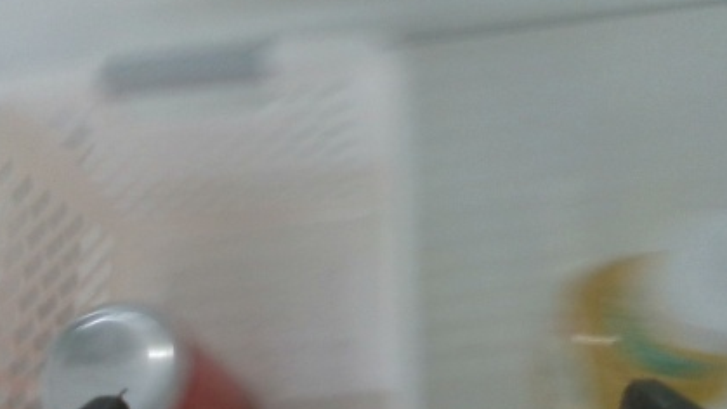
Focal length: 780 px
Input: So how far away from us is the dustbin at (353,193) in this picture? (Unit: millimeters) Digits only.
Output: 469
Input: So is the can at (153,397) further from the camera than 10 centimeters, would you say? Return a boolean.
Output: true
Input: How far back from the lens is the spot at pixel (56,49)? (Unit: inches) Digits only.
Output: 19.1
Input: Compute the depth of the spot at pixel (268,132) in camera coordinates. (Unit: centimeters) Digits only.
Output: 40.5
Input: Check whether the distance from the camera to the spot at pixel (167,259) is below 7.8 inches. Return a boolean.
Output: false
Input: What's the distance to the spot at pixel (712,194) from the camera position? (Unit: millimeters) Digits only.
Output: 451
